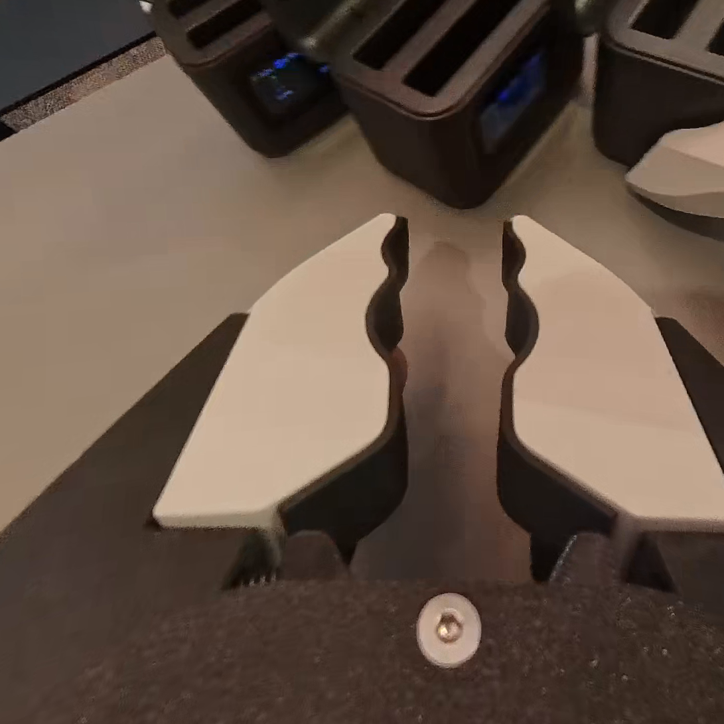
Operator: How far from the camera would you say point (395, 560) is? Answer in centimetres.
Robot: 15.2 cm
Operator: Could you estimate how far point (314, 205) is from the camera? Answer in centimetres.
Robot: 19.2 cm
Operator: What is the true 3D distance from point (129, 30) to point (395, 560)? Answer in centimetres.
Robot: 26.3 cm
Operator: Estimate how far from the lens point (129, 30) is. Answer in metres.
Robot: 0.254 m
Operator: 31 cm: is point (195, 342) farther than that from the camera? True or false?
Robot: false
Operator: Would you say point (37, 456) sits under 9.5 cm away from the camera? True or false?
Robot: false
